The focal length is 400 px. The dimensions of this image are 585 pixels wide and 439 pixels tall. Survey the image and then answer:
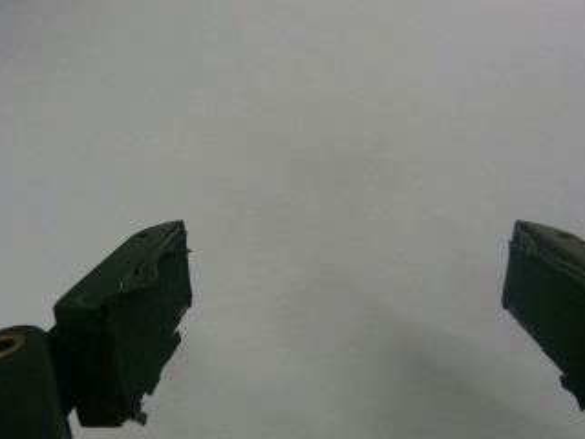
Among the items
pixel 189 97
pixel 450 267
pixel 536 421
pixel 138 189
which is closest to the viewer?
pixel 536 421

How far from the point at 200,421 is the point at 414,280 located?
8.1 cm

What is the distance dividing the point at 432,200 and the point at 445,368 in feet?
0.207

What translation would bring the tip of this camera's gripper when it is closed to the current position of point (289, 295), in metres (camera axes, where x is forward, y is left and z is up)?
(0.023, 0.015, -0.019)

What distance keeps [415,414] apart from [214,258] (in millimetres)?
82

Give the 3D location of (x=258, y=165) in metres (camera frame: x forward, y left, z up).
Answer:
(0.164, 0.014, 0.022)

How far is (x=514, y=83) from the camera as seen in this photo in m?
0.188

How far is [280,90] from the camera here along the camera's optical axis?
0.187 metres

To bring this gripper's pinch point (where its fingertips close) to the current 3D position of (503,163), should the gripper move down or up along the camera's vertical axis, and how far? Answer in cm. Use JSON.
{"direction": "up", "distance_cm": 3.0}

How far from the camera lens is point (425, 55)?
0.199 meters

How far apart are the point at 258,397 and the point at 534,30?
0.756 feet

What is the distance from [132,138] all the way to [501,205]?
0.155 meters

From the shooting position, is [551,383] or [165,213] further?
[165,213]

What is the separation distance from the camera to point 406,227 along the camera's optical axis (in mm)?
147

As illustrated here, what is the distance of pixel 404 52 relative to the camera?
20.1 centimetres

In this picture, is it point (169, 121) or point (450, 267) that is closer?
point (450, 267)

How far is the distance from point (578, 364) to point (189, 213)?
127 millimetres

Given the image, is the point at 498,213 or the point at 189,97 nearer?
the point at 498,213

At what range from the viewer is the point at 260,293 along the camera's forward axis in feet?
0.444

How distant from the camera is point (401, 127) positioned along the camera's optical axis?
174mm

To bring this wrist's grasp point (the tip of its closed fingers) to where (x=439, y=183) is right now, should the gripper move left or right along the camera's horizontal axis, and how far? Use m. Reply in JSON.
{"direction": "right", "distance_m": 0.045}

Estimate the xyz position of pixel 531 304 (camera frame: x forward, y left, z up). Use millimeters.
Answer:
(78, -48, -17)

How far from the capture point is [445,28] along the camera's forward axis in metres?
0.211

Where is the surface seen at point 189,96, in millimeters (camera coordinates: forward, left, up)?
(186, 48, 57)

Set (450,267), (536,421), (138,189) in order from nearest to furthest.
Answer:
(536,421) < (450,267) < (138,189)

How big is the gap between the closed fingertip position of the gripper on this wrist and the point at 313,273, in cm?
3.0

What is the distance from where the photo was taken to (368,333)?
12.7 centimetres
